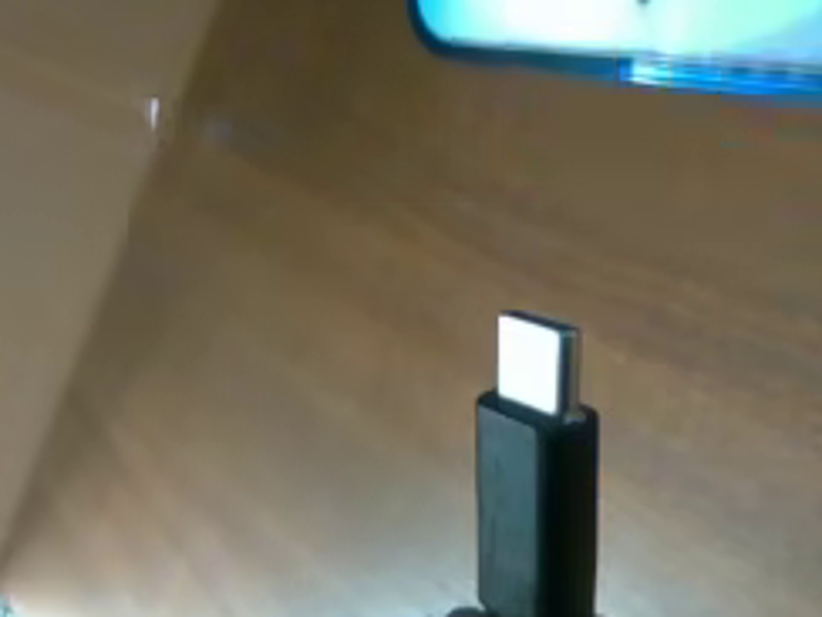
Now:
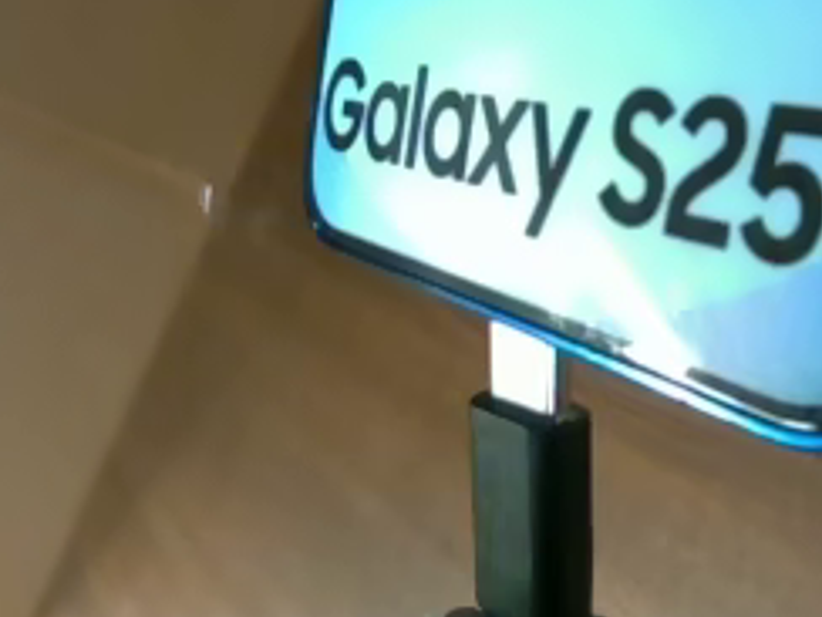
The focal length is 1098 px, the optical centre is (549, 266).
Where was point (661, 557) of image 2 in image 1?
[647, 448]
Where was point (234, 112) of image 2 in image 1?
[176, 26]
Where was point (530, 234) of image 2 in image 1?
moved
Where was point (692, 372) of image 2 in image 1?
moved
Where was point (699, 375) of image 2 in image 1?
moved
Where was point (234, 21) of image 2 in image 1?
out of view
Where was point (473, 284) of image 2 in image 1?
moved
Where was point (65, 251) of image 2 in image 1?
[10, 174]
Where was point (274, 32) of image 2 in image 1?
out of view
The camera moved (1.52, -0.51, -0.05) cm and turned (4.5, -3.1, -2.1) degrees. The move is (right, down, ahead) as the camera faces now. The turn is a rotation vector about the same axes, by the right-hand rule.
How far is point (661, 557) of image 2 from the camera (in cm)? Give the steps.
Same point in image 1: (647, 448)
Lens distortion: small
Corrected for the turn = (647, 448) rotated by (-4.5, 3.1, 2.1) degrees = (701, 544)
Parallax in x = 701 - 661 = 40 px
Pixels from centre = 701 - 549 = 152 px
Depth = (focal length * move right - pixels from centre * move ahead) / parallax = (1098 * 1.52 - 152 * (-0.05)) / 40 = (1668.96 - (-7.6)) / 40 = 1676.56 / 40 = 41.9 cm
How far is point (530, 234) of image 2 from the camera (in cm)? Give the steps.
Same point in image 1: it moved, so can't triangulate
Depth by eye ≈ 8.1 cm
